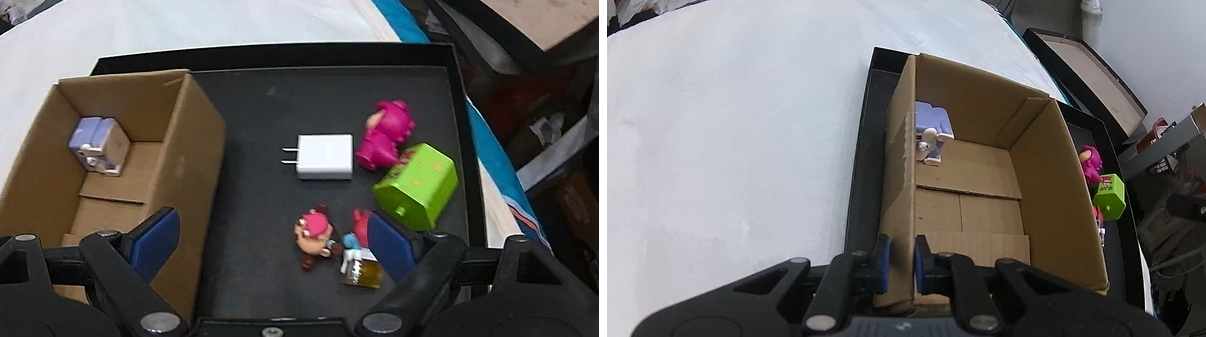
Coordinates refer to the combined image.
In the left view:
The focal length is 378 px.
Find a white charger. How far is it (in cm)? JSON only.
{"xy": [324, 156], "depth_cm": 32.7}
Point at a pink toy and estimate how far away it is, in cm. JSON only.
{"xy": [385, 134], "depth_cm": 32.1}
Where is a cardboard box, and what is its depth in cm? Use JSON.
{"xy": [181, 154], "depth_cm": 26.3}
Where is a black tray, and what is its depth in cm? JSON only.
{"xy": [364, 72], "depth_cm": 39.6}
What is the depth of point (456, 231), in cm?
28.9
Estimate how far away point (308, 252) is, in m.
0.280
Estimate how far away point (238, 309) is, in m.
0.283
